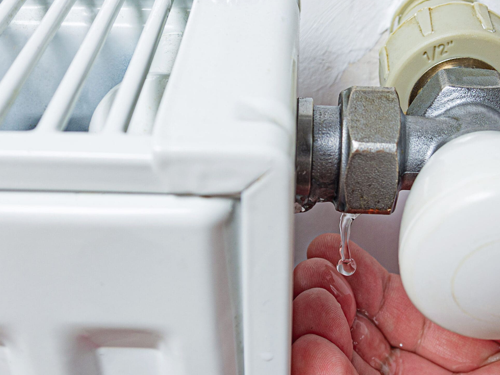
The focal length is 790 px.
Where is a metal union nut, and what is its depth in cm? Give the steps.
Position in the image: (369, 150)
Edge pixels: (366, 212), (373, 88)
Size in pixels = √((373 − 366)² + (212 − 88)²) = 124 px
Physical size ≈ 2.9 cm
Depth = focal length × physical size / size in pixels = 790 × 2.9 / 124 = 18.5 cm
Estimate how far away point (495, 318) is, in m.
0.166
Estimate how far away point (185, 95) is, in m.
0.157
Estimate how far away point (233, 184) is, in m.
0.150
